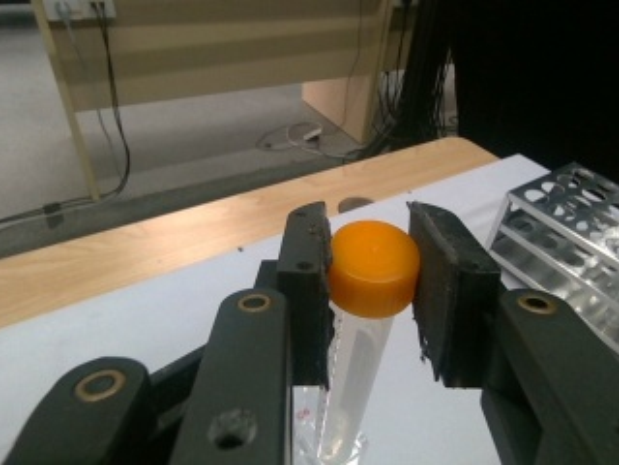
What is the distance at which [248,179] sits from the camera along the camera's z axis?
1.709 meters

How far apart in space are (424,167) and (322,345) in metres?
0.498

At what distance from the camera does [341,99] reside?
1976mm

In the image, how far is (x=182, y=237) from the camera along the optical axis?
0.409 metres

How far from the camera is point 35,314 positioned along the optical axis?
0.330 m

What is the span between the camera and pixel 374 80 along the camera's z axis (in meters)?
1.728

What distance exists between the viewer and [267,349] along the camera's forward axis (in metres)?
0.061

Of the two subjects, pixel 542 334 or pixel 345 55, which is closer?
pixel 542 334

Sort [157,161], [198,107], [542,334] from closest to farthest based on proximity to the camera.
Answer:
1. [542,334]
2. [157,161]
3. [198,107]

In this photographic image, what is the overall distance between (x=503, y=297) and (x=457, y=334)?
0.011 metres

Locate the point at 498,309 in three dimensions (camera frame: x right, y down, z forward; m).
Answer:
(0.032, 0.013, 0.071)

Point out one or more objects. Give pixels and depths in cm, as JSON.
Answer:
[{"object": "orange cap", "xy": [374, 268], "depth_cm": 8.1}]

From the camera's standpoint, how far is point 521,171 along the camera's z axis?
0.508 m

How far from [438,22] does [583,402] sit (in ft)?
4.880

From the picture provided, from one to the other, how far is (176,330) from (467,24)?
1.370 meters

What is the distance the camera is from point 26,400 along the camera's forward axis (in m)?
0.258

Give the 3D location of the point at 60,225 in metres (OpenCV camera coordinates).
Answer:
(-0.828, -0.023, 1.423)

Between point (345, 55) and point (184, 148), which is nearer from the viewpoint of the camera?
point (345, 55)
